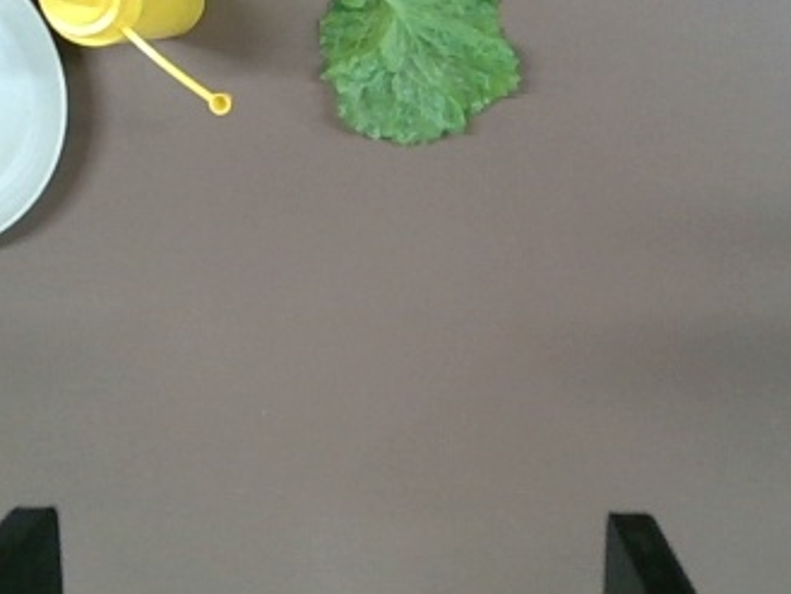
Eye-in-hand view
- Is the target, the leaf at (421, 58), left or right of where the fingers are?
- Right
- How much further along its pointing direction must the tool tip go to reach the level of the leaf at (421, 58)?
- 39.5 cm
- I'd like to know the vertical offset, gripper frame, from my fingers' line to the leaf at (421, 58).
- Up: 9.5 cm
